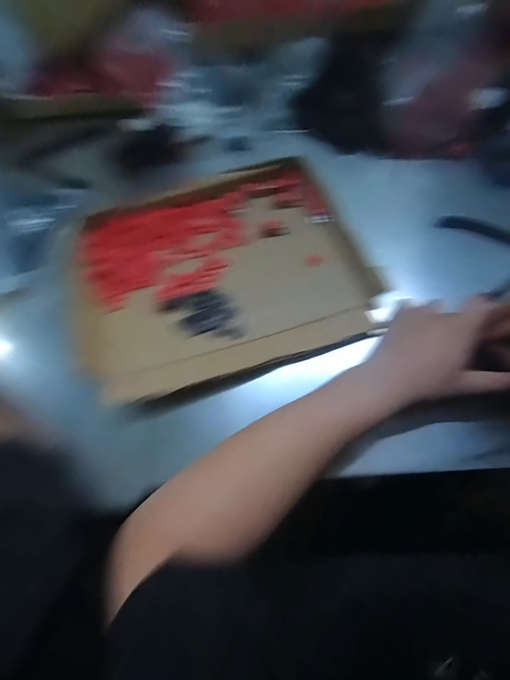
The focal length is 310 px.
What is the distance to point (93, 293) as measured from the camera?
0.367 m

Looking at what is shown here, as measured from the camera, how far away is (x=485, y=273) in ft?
1.618

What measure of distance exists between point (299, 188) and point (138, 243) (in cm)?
21.8

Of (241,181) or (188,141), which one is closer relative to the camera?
(241,181)

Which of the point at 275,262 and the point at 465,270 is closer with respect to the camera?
the point at 275,262

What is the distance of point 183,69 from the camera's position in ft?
1.426

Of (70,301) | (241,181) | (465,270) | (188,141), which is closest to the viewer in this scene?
(70,301)

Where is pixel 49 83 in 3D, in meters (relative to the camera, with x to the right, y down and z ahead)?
(-0.306, -0.383, 0.467)

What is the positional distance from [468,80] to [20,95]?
2.167 feet

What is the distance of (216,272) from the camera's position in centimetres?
38.4

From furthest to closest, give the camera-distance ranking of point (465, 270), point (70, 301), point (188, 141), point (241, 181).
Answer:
point (465, 270) > point (188, 141) > point (241, 181) > point (70, 301)

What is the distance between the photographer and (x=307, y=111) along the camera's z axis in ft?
1.492

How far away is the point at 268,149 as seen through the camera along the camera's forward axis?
0.489m

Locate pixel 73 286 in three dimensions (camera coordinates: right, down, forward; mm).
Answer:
(-211, -62, 365)

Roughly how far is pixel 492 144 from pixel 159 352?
20.27 inches

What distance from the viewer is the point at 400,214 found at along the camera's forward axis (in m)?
0.472

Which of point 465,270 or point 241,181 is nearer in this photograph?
point 241,181

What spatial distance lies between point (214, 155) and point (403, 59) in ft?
1.022

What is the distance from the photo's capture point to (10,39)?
0.445m

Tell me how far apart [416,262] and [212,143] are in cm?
37.6

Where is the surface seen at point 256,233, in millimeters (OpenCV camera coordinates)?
(1, -137, 400)

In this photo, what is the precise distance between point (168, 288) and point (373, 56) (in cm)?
50.9

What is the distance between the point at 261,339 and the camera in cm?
34.9
